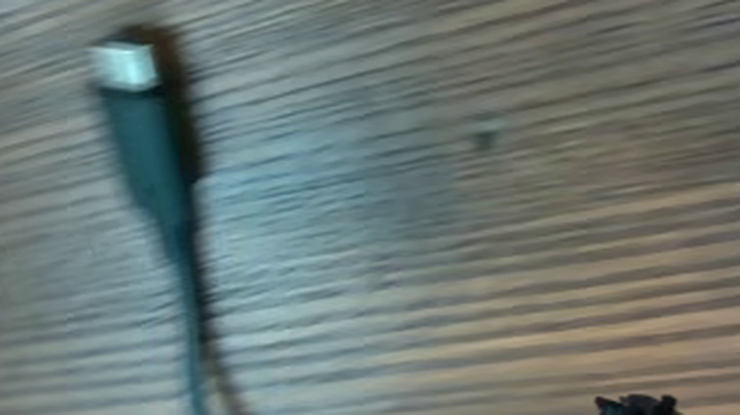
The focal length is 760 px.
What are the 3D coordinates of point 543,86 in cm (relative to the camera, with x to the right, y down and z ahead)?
(2.3, -1.6, 10.1)

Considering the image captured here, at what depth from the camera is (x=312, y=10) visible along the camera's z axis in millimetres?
97

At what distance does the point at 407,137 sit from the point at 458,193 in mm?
12

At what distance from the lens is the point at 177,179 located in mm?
115

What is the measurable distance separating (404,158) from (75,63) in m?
0.050

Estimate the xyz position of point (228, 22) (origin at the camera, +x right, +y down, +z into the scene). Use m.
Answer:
(-0.019, -0.025, 0.099)

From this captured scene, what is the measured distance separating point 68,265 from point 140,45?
5.2 centimetres

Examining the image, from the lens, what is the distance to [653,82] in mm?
100

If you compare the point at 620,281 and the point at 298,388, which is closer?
the point at 620,281

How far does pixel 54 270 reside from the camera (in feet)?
0.445

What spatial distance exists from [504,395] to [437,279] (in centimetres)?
3.2

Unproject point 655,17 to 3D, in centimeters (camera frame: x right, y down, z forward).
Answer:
(3.4, -2.3, 9.4)

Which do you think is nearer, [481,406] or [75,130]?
[75,130]

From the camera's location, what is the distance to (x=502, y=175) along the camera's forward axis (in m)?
0.111

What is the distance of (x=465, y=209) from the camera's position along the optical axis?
11.6 centimetres

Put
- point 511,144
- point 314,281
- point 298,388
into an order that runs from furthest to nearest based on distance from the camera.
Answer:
point 298,388, point 314,281, point 511,144

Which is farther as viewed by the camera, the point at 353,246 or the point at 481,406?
the point at 481,406

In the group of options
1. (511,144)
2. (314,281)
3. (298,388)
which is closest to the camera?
(511,144)

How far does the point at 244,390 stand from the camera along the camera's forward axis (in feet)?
0.504

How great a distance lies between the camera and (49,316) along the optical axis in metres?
0.145

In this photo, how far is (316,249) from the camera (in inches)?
4.93

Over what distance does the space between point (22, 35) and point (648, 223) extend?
9.5 cm

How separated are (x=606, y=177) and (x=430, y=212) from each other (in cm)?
2.6
